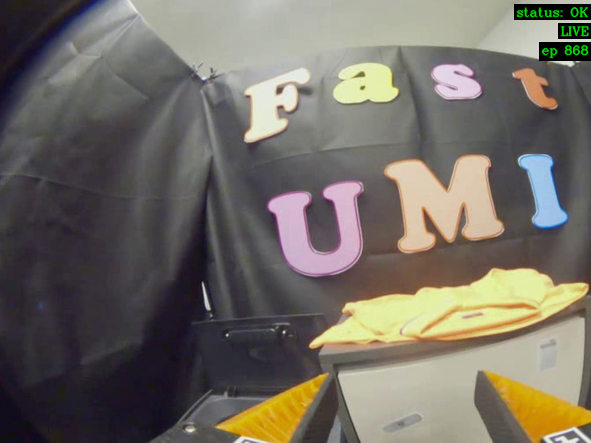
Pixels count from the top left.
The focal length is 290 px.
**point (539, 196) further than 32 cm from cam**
yes

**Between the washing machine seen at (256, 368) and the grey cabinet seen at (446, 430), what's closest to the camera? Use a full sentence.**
Comparing the washing machine seen at (256, 368) and the grey cabinet seen at (446, 430), the smaller distance from the camera belongs to the grey cabinet.

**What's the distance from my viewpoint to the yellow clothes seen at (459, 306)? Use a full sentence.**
The camera is separated from the yellow clothes seen at (459, 306) by 32.8 cm.

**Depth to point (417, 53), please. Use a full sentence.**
The estimated depth of point (417, 53) from the camera is 91.5 cm.

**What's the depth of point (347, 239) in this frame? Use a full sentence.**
Point (347, 239) has a depth from the camera of 83.3 cm.

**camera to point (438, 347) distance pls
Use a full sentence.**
The camera depth at point (438, 347) is 26.9 cm.

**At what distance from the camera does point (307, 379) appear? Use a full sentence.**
Point (307, 379) lies at roughly 58.6 cm from the camera.

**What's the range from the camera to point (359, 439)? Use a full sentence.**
Point (359, 439) appears at a camera distance of 27.4 cm.

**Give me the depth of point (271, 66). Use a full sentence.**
The estimated depth of point (271, 66) from the camera is 105.1 cm.

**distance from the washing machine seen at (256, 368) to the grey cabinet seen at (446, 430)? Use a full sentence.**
Between the washing machine seen at (256, 368) and the grey cabinet seen at (446, 430), the distance is 48.3 cm.

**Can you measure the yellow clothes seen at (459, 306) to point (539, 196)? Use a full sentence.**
Taking depth into account, the yellow clothes seen at (459, 306) and point (539, 196) are 67.3 cm apart.

